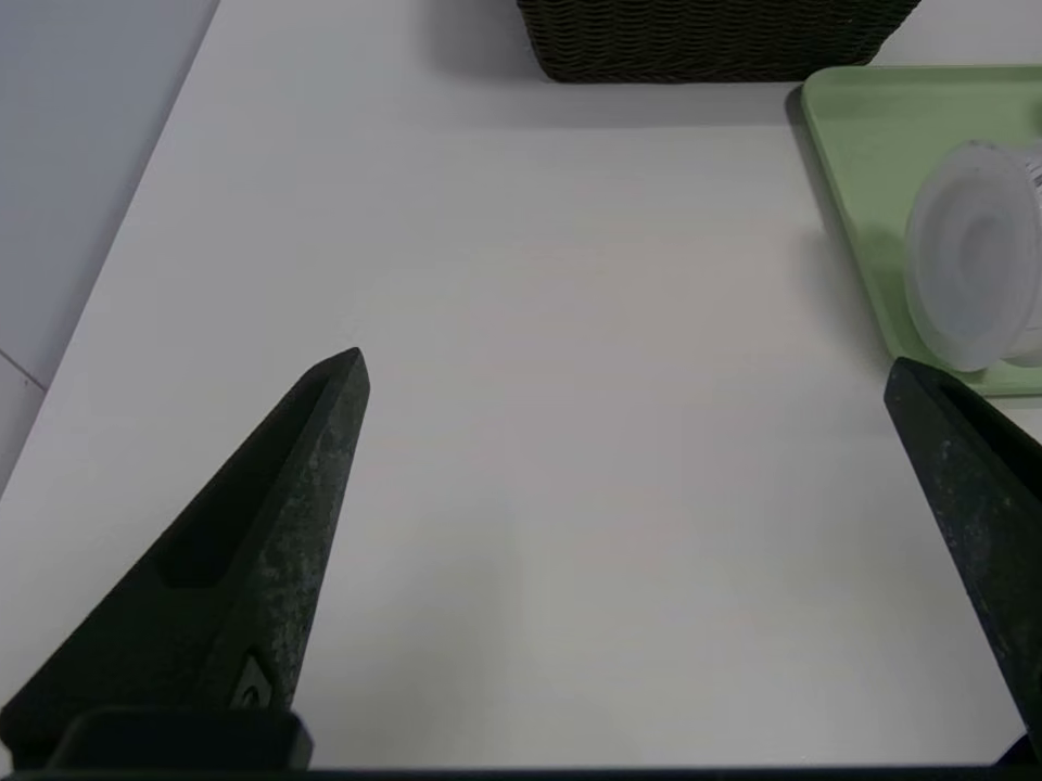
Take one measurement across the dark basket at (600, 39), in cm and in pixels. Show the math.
Physical size ≈ 23.1 cm
Edge pixels: (531, 41), (882, 41)
Size in the image = 882 - 531 = 351 px
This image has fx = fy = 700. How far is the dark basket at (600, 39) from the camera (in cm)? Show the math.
Distance from the camera = focal length * physical size / size in the image = 700 * 23.1 / 351 = 46.1 cm
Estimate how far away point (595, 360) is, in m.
0.356
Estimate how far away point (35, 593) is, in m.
0.289
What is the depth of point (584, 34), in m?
0.442
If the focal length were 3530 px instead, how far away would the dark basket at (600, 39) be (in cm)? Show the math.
Distance from the camera = focal length * physical size / size in the image = 3530 * 23.1 / 351 = 232.3 cm
